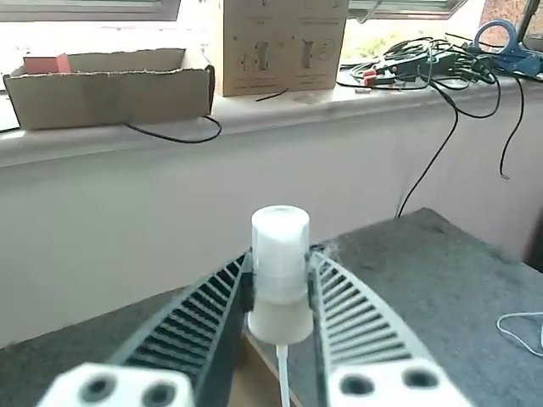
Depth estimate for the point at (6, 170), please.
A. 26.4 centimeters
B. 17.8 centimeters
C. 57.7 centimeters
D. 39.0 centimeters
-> D
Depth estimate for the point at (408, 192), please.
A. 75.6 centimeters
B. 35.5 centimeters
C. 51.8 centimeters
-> A
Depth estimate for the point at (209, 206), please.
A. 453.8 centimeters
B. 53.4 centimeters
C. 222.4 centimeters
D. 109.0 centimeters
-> B
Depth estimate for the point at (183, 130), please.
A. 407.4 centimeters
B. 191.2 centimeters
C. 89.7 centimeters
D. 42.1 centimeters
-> D
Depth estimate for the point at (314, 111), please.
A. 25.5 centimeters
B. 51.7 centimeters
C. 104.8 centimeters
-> B
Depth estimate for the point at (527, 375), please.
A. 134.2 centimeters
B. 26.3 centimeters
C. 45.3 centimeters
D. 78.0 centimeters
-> C
